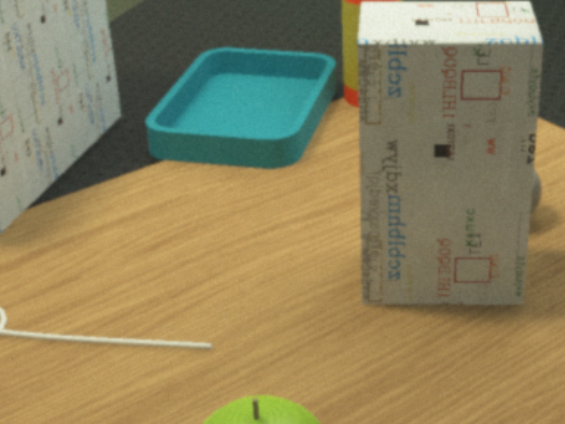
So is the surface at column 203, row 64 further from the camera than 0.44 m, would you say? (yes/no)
yes
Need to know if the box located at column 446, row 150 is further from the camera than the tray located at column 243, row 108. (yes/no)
no
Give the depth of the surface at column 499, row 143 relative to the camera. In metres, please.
0.555 m
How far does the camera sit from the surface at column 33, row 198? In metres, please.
0.738 m
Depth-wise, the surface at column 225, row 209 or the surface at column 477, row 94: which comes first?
the surface at column 477, row 94
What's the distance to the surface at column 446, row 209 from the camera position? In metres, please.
0.579 m
